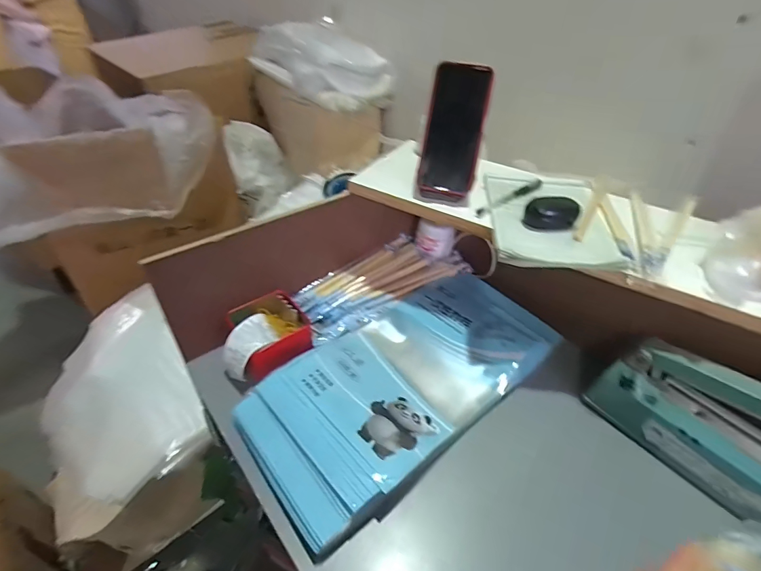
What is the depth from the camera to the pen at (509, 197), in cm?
55.3
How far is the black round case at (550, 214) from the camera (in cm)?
50.0
